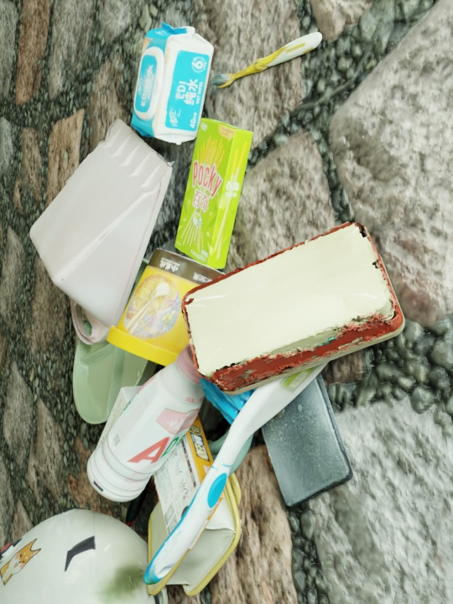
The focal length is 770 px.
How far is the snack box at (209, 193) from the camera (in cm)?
87.4
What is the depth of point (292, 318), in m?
0.589
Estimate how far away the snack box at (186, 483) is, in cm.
80.0
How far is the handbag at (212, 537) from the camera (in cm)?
88.2
